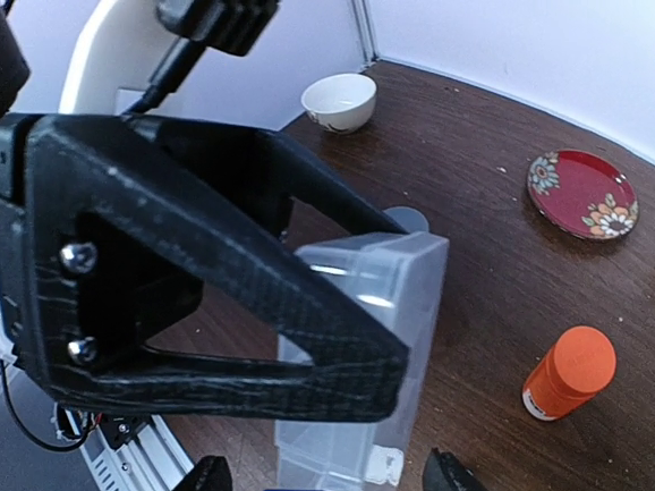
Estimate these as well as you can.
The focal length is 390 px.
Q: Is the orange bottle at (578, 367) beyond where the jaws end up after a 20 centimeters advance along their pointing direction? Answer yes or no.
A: No.
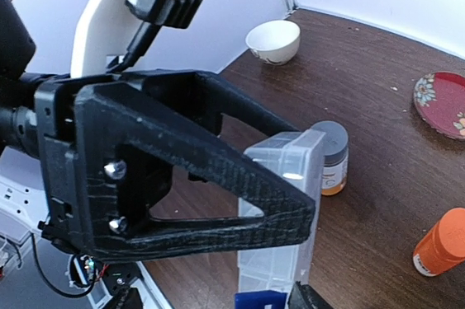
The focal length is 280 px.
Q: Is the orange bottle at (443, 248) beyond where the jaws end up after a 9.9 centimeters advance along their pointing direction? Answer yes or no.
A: No.
